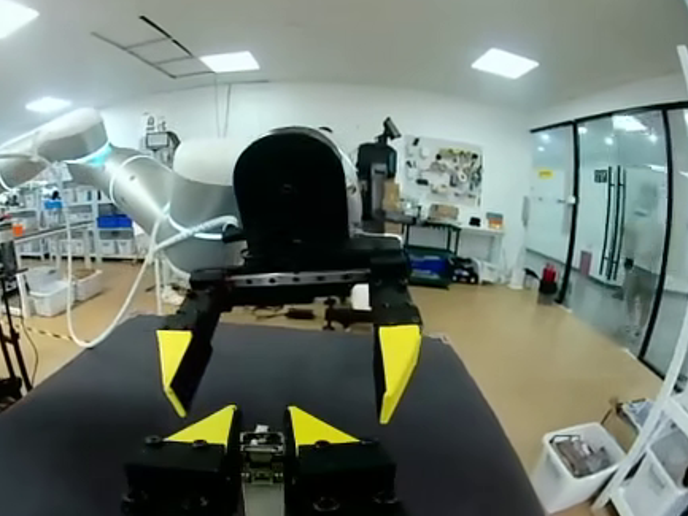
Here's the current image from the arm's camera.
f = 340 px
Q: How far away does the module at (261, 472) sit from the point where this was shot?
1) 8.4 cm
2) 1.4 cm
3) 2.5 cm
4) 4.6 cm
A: 1) 8.4 cm
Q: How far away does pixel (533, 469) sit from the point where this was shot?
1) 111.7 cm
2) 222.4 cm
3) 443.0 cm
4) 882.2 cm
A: 1) 111.7 cm
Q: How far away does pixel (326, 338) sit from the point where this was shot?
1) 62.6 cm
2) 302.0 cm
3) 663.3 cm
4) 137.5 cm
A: 1) 62.6 cm
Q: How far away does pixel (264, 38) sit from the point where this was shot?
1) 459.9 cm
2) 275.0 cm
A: 2) 275.0 cm
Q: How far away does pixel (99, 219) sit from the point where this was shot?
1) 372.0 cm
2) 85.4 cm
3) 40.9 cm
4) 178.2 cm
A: 1) 372.0 cm
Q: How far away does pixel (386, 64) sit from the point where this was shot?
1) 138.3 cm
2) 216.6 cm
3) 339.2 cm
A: 3) 339.2 cm
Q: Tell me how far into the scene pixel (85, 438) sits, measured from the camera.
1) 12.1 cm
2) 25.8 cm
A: 2) 25.8 cm
